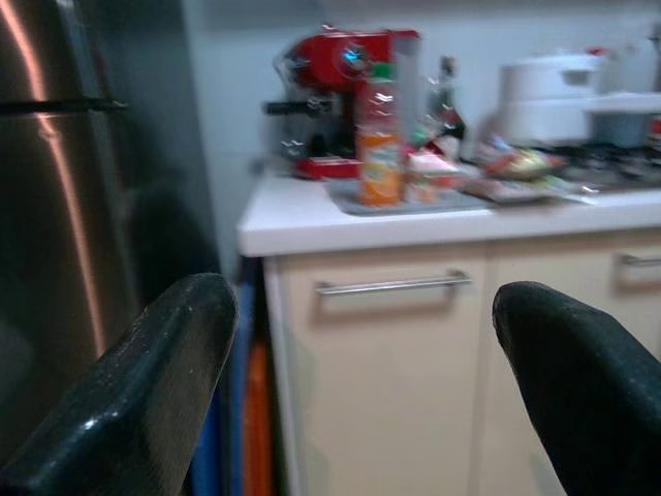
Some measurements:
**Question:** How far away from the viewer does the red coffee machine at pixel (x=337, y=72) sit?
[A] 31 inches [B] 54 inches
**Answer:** A

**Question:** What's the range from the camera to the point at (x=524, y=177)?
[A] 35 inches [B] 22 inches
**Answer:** B

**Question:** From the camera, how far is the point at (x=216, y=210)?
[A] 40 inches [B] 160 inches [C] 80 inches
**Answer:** A

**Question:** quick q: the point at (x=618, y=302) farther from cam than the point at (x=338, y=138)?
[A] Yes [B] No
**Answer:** B

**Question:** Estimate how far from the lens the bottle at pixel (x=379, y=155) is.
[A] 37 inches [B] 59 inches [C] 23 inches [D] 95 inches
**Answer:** C

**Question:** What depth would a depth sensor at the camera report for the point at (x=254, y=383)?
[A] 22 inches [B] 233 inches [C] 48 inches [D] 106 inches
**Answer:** A

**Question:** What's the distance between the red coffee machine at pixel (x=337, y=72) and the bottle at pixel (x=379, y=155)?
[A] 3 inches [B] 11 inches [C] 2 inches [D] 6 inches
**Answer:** B

